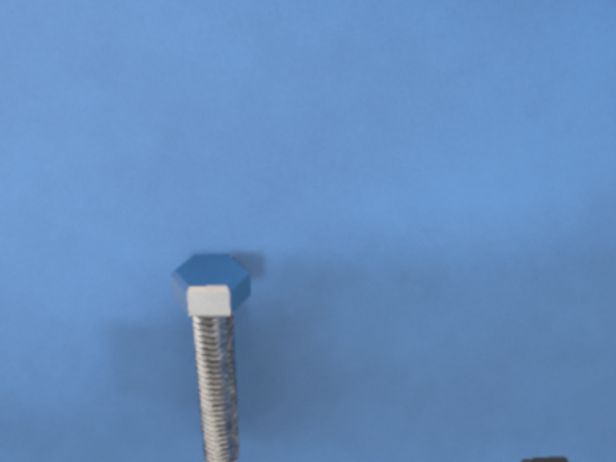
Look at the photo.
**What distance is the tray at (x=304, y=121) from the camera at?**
roughly 12.3cm

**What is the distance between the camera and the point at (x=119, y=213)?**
roughly 12.9cm

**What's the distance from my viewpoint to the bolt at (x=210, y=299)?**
roughly 12.3cm

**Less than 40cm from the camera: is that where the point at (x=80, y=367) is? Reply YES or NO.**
YES

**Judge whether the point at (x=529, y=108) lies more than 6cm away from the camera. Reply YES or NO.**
YES

